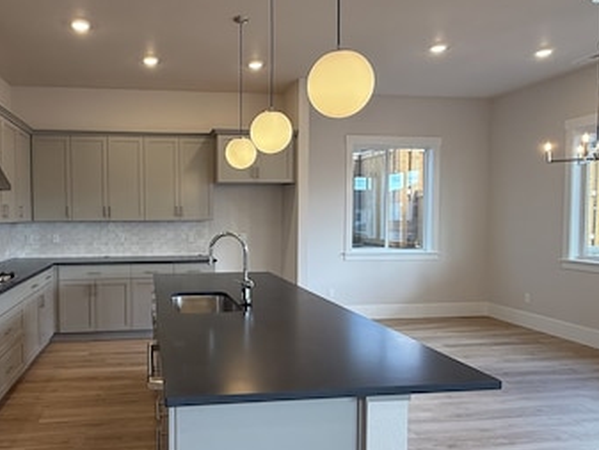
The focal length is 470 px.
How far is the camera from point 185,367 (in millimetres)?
1505

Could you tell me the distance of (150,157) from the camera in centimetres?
524

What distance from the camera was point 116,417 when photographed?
3035 millimetres

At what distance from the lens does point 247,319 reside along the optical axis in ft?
7.49

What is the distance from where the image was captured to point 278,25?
3891mm

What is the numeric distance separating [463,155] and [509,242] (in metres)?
1.29

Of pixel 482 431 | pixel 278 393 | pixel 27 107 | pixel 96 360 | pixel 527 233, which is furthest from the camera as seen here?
pixel 527 233

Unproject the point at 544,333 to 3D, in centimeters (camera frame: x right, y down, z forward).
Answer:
(274, 128, 612)

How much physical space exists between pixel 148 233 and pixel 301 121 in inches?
89.7

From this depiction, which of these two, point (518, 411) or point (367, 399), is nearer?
point (367, 399)

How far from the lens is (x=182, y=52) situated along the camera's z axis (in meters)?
4.32

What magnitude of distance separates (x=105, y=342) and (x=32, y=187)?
194 cm

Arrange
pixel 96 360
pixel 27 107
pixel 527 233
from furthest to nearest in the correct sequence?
1. pixel 527 233
2. pixel 27 107
3. pixel 96 360

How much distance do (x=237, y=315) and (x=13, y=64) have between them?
3.88 m

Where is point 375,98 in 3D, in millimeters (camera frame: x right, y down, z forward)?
(900, -1654, 6505)

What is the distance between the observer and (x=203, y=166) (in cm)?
547

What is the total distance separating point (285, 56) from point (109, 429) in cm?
367

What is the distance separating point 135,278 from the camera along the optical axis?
4970mm

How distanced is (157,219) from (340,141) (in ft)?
8.60

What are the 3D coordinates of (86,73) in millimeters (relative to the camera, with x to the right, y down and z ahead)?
(-2364, -1657, 4779)

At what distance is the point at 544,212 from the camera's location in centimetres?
621

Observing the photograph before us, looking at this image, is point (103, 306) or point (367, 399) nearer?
point (367, 399)

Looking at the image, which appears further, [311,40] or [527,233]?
[527,233]
